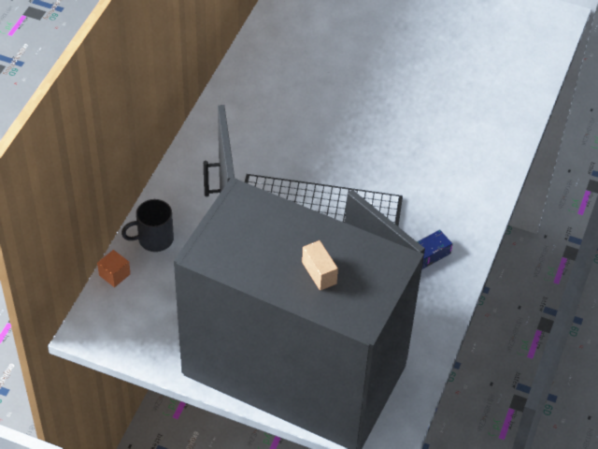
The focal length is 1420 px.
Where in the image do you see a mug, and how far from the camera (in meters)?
(152, 225), 3.134 meters

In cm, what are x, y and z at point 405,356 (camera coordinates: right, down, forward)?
(21.8, 26.9, 288.7)

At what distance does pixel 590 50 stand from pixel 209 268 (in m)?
2.605

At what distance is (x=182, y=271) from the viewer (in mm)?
2609

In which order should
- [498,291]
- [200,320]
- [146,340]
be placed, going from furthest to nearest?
[498,291] → [146,340] → [200,320]

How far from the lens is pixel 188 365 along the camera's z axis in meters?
2.861

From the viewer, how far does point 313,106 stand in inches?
132.82

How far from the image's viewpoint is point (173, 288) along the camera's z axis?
9.961 ft

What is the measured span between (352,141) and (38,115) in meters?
0.887

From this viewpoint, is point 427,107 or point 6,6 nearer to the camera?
point 427,107

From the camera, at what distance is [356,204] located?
2.712m

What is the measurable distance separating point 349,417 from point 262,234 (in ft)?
1.292

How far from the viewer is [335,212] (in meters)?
3.158

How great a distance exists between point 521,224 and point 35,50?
172.3 cm

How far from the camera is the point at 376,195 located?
10.462 feet

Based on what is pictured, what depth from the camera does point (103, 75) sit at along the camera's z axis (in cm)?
291.1

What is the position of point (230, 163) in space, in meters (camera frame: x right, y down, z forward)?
(-0.133, -0.119, 2.751)

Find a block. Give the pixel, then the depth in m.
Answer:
[113, 268], 3.005 m

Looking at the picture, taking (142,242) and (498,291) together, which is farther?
(498,291)
